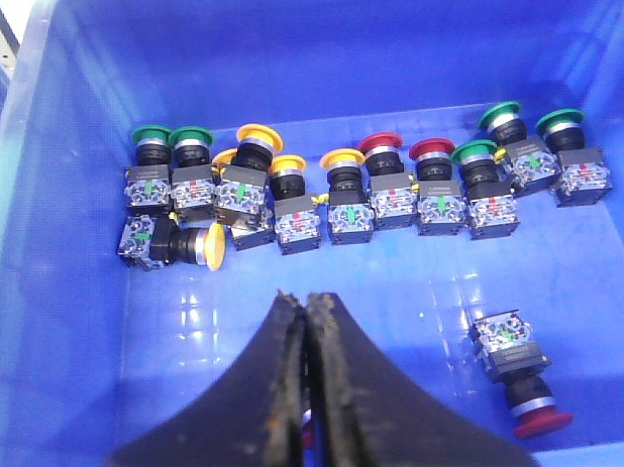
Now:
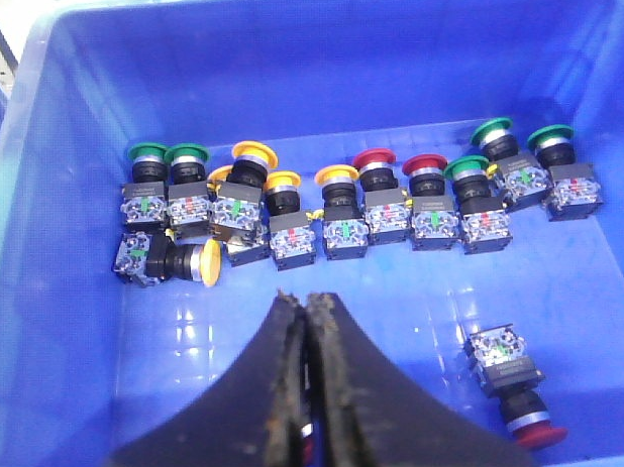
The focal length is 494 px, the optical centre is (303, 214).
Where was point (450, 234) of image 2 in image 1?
[457, 219]
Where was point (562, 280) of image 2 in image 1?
[569, 266]
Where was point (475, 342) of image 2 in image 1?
[480, 327]
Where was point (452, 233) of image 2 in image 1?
[459, 218]
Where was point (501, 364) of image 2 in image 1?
[506, 349]
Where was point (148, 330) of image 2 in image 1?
[153, 313]
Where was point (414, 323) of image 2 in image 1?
[419, 307]
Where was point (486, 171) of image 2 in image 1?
[494, 156]
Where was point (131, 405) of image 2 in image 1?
[136, 388]
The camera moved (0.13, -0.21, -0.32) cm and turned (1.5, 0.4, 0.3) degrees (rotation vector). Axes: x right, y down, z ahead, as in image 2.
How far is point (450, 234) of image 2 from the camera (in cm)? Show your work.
Match in image 1: (457, 219)
Lens distortion: small
Without the rotation = (457, 219) rotated by (-1.5, -0.4, -0.3) degrees = (453, 231)
Shift in x = 453 − 450 = 3 px, too small to triangulate
Depth ≈ 39.3 cm
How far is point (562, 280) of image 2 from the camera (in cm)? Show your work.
Match in image 1: (569, 266)
Lens distortion: small
Without the rotation = (569, 266) rotated by (-1.5, -0.4, -0.3) degrees = (566, 278)
Shift in x = 566 − 562 = 4 px, too small to triangulate
Depth ≈ 39.5 cm
